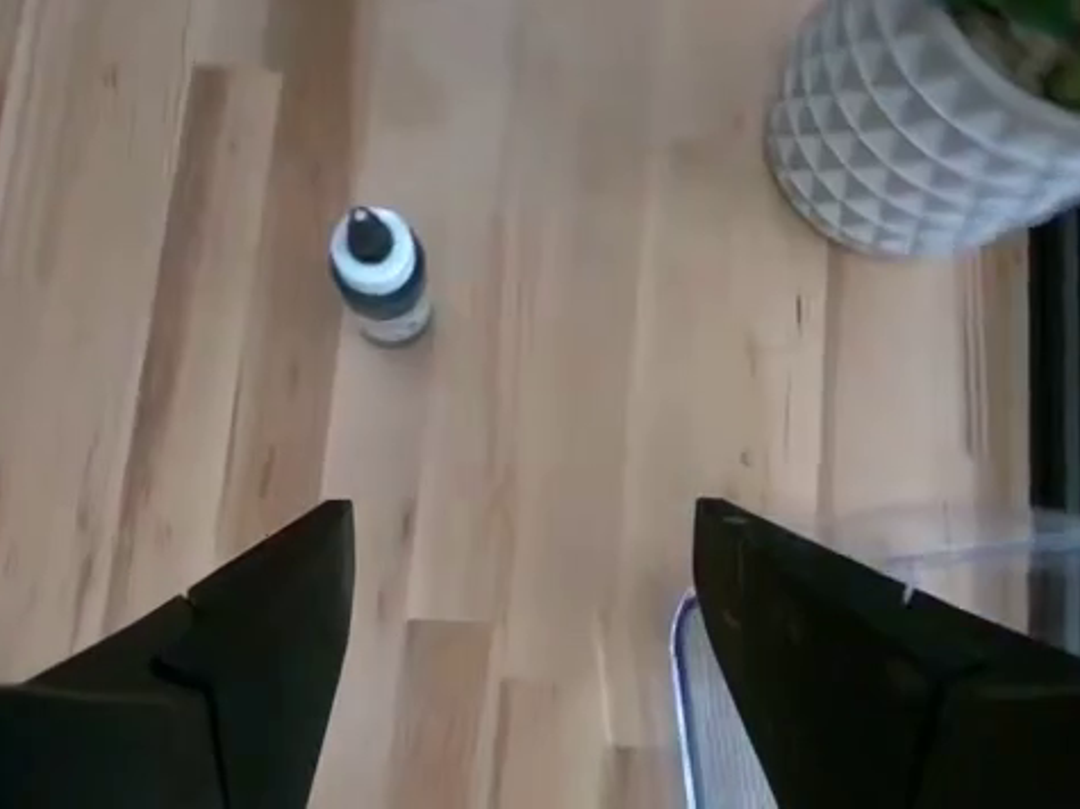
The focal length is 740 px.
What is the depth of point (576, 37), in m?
0.359
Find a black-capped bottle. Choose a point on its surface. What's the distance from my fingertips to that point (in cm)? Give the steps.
Where the fingertips would meet: pixel (527, 527), depth ≈ 10.9 cm
Black-capped bottle: pixel (376, 253), depth ≈ 24.3 cm
Forward = object depth − fingertip depth = 24.3 − 10.9 = 13.4 cm
Right of the fingertips ≈ -3.7 cm
Down from the fingertips ≈ -6.8 cm
Distance = √(forward² + right² + down²) = √(13.4² + (-3.7)² + (-6.8)²) = 15.5 cm
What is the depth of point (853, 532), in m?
0.327
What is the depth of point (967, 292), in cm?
34.1
